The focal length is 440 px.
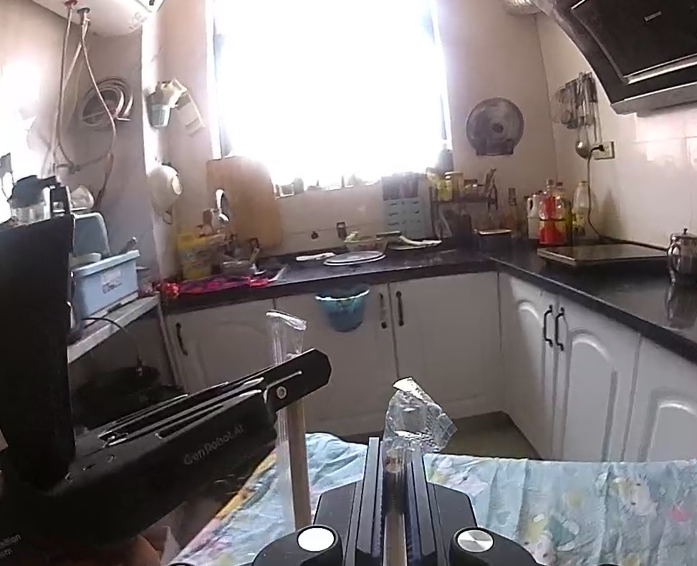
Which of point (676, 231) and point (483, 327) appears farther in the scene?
point (483, 327)

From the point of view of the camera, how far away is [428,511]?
0.270 feet

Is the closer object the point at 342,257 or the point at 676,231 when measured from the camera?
the point at 676,231

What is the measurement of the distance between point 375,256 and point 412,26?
126.6cm

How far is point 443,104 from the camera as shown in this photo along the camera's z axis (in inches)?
78.87

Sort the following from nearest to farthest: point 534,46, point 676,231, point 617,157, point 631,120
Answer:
point 676,231 → point 631,120 → point 617,157 → point 534,46

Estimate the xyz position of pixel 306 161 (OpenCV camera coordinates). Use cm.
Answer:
(-20.9, -58.7, 206.6)

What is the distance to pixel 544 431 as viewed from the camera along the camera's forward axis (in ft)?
4.211

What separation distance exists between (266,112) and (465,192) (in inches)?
40.48

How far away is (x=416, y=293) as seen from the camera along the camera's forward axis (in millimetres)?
1563

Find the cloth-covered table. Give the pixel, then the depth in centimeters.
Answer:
(612, 506), 45.5 centimeters

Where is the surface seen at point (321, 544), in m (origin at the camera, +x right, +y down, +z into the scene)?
(-0.006, 0.046, 0.069)

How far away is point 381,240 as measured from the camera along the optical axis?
6.240ft

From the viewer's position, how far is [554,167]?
6.494 feet

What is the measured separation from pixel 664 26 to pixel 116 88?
196.5cm

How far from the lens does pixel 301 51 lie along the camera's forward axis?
199.8 centimetres

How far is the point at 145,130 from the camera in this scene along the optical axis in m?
1.695

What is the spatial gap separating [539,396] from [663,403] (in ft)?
2.163
